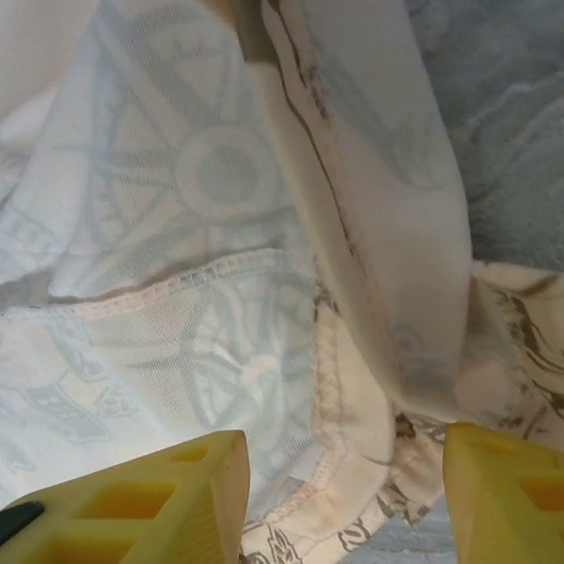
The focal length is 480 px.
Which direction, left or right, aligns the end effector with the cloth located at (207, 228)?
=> left
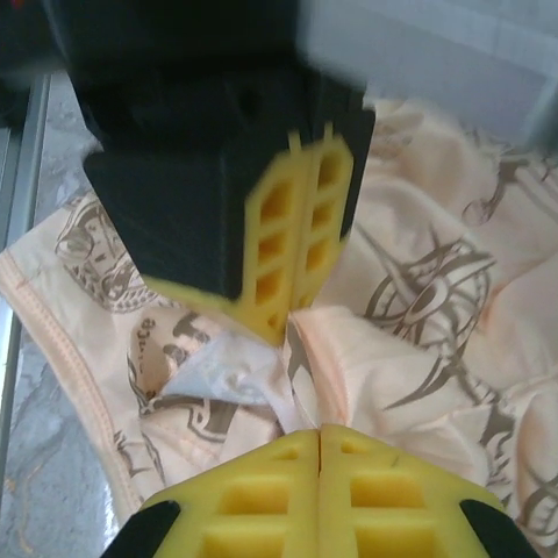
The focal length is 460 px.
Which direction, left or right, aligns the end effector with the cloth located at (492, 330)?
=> right
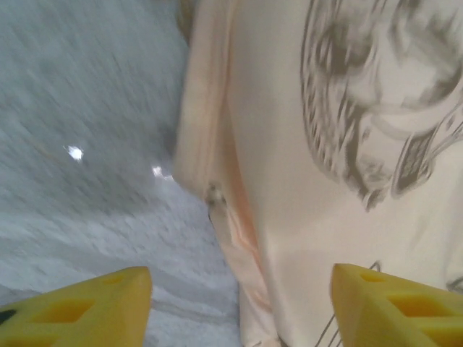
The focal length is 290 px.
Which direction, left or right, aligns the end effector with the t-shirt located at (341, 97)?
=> right
